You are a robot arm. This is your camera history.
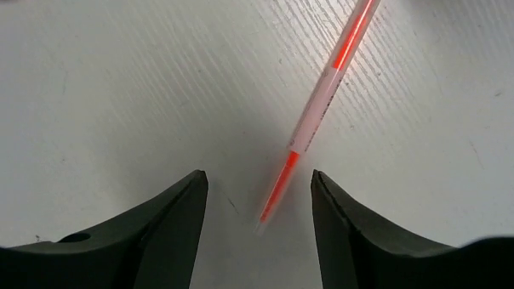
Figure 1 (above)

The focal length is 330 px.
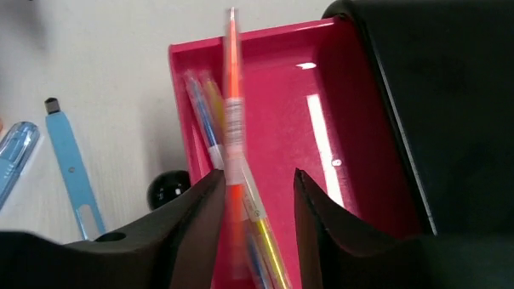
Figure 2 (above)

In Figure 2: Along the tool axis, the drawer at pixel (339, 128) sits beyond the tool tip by 2.4 in.
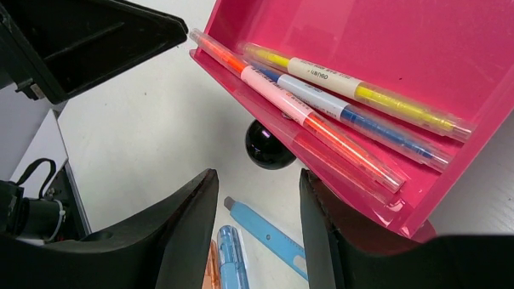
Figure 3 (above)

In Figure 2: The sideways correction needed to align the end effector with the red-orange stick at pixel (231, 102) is 0.6 in to the left.
